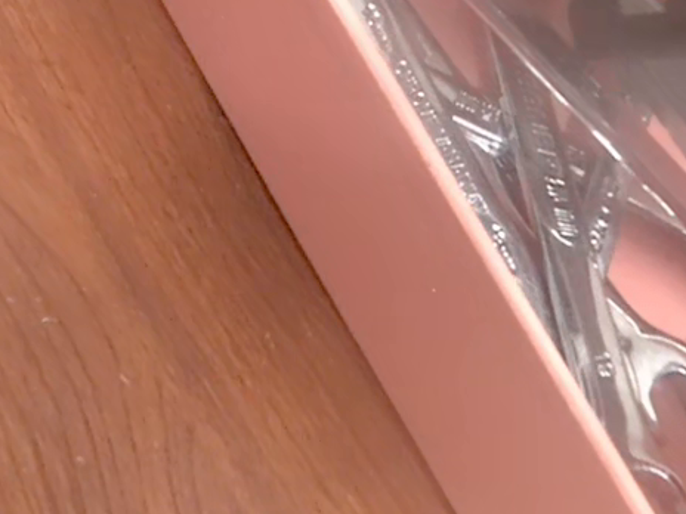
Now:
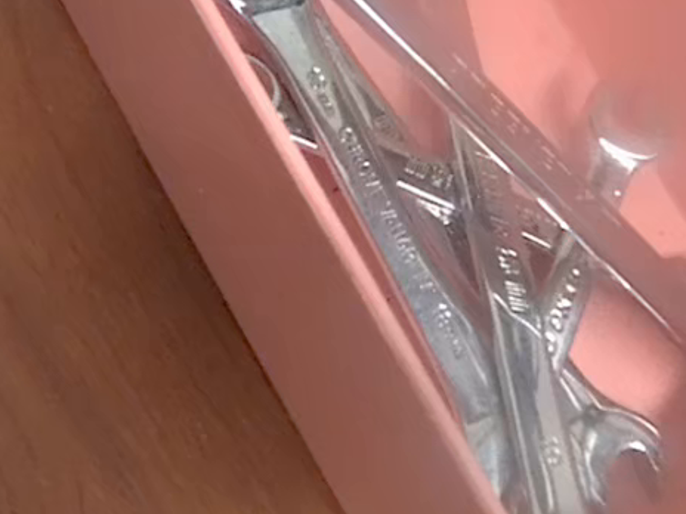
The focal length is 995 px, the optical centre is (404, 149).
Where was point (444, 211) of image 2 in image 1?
[492, 145]
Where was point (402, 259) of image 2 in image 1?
[462, 179]
